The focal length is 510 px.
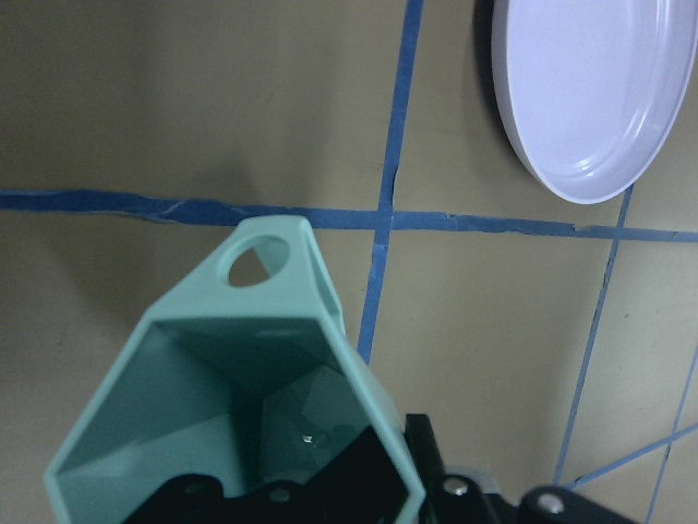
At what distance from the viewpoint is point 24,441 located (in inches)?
7.53

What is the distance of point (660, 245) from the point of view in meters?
0.45

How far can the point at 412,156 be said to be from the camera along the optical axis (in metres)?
0.26

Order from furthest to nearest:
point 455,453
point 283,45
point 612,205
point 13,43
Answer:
point 612,205
point 455,453
point 283,45
point 13,43

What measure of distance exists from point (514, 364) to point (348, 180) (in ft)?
0.67

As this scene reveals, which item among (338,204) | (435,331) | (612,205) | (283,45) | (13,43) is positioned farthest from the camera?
(612,205)

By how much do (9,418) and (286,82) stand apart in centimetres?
16.9

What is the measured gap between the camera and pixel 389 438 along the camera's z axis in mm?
127

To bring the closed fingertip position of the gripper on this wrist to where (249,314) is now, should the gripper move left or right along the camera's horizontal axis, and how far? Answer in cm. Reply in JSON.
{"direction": "left", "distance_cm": 4.7}

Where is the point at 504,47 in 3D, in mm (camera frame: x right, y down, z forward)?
(74, -104, 244)

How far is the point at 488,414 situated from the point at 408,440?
24.3 centimetres

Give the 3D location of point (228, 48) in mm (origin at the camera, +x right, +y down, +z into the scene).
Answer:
(-48, -84, 197)

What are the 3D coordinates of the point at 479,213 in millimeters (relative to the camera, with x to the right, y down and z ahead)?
(77, -30, 304)

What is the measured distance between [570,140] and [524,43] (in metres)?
0.08

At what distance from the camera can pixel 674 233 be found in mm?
463

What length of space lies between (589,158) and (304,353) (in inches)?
9.68

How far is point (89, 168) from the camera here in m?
0.18

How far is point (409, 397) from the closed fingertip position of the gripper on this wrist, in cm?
15.5

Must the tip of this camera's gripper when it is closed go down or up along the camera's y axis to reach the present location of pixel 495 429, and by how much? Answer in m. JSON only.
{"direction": "down", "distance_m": 0.065}

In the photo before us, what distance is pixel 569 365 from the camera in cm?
41.4

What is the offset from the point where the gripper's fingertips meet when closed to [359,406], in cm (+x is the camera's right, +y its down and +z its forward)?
(-0.9, 0.7, 6.9)

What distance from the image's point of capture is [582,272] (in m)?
0.39

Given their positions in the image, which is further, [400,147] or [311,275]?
[400,147]

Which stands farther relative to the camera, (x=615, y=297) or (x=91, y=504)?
(x=615, y=297)

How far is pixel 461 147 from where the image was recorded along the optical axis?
282mm

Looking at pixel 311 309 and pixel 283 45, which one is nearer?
pixel 311 309

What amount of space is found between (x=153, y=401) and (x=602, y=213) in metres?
0.35
